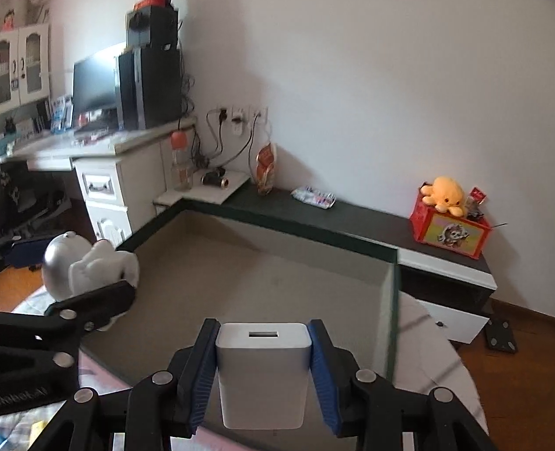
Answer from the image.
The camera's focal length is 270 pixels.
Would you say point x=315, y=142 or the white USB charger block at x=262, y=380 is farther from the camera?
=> point x=315, y=142
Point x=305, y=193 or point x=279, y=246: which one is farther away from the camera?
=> point x=305, y=193
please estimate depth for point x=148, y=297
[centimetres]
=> 25.7
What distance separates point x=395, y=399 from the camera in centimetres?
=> 5.9
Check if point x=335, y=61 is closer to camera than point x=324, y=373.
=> no
